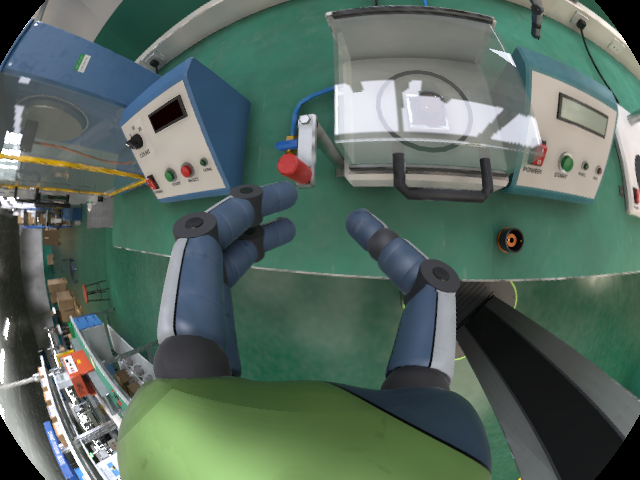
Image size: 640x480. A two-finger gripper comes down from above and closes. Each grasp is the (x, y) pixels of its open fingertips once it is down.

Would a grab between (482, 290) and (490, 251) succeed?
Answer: No

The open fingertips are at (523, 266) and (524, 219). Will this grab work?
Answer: No

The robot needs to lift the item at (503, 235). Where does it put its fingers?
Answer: [[499, 256], [501, 222]]

